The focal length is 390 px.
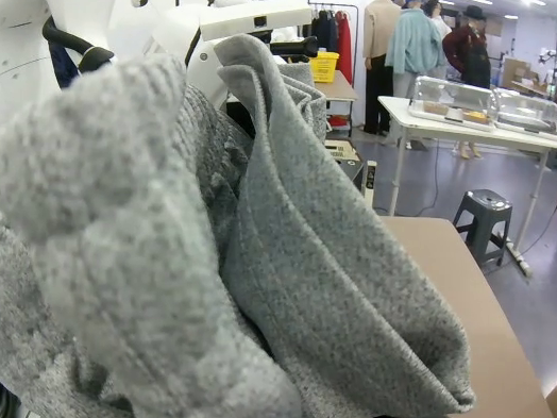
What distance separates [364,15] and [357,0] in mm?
283

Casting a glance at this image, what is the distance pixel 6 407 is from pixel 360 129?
4.36 metres

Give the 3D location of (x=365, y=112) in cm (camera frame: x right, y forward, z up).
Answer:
(100.8, 431.8, 112.3)

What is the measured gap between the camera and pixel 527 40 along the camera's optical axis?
4835mm

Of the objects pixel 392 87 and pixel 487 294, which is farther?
pixel 392 87

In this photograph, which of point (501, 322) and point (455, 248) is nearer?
point (501, 322)

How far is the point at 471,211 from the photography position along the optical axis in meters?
2.06

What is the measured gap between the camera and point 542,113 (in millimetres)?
1646

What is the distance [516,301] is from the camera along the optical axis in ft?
5.89

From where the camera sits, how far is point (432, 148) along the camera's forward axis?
13.239 feet

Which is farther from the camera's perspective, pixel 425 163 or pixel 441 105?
pixel 425 163

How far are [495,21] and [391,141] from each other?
3.40 metres

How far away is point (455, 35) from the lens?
3.30 m

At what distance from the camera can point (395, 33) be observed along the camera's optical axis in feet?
11.06

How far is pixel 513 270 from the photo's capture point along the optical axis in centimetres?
204.3

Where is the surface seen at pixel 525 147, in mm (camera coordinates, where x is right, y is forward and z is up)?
(1218, 1614, 308)

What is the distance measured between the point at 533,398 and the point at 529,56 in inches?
250.81
